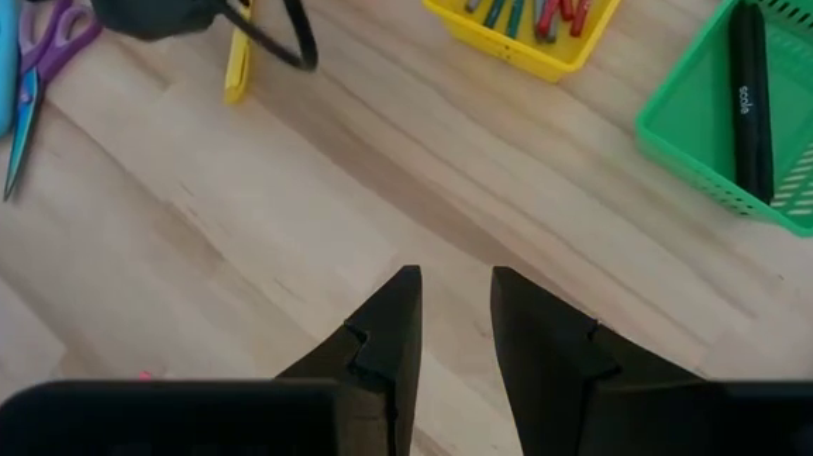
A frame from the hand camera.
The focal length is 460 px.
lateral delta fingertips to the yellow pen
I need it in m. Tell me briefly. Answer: 0.154 m left.
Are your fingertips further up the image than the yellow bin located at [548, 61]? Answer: No.
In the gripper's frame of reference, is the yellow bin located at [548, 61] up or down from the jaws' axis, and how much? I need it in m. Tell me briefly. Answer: That's 0.040 m up, gripper frame.
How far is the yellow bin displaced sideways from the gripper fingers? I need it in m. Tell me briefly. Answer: 0.070 m right to line up with the yellow bin.
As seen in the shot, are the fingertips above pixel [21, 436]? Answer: Yes.
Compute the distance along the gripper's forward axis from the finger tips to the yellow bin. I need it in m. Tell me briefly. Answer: I'd say 0.197 m.
